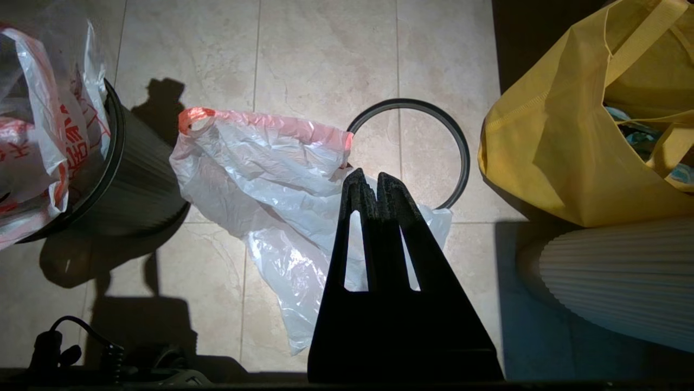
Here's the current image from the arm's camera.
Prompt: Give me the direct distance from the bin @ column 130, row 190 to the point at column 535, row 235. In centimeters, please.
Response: 74.4 centimetres

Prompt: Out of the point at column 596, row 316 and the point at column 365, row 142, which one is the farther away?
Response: the point at column 365, row 142

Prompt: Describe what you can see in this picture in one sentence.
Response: A black gripper is over a crumpled white plastic bag and a black ring on a pale tiled floor, with a bag-lined bin on the left and a yellow bag and a ribbed pale container on the right.

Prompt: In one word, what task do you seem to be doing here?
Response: Tidying

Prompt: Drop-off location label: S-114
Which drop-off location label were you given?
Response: The drop-off location label is S-114.

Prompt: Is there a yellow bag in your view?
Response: Yes, there is a yellow bag on the right.

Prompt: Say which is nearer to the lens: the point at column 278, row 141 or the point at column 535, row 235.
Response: the point at column 278, row 141

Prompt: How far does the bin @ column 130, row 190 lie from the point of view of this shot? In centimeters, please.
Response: 50.6 centimetres

